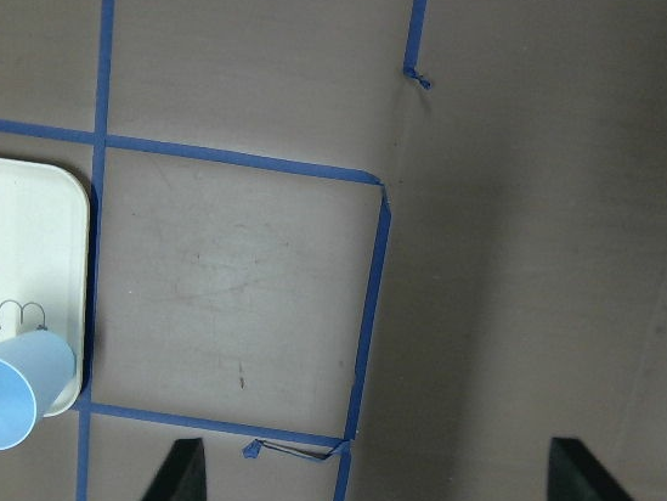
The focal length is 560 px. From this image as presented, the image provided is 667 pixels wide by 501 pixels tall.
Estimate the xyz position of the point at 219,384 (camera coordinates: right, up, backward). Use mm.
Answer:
(-102, -120, -503)

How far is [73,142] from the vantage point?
1.522 feet

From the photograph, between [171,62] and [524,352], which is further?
[524,352]

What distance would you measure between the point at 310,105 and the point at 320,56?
0.038 m

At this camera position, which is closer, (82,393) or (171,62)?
(171,62)

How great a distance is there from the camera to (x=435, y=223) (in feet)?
1.527

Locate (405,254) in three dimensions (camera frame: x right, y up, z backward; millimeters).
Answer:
(60, -4, -472)

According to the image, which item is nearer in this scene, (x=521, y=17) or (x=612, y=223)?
(x=521, y=17)

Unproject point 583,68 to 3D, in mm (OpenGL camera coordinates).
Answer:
(195, 141, -435)

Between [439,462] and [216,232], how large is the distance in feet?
0.937

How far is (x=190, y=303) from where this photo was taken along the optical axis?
48.9 cm

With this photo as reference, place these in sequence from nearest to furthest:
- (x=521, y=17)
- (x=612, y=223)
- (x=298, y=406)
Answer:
(x=521, y=17), (x=612, y=223), (x=298, y=406)

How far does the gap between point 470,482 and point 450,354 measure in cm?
12.5

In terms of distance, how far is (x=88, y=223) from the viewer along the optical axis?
46.9cm

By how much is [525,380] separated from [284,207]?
10.10 inches

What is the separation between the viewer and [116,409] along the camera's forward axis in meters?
0.512

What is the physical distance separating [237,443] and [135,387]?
0.105 meters

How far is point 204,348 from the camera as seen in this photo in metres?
0.497

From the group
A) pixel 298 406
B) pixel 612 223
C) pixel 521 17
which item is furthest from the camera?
pixel 298 406

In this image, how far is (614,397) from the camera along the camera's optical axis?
491 mm

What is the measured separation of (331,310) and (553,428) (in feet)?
0.737

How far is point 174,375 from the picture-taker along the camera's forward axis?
50.3cm

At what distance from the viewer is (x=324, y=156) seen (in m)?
0.458
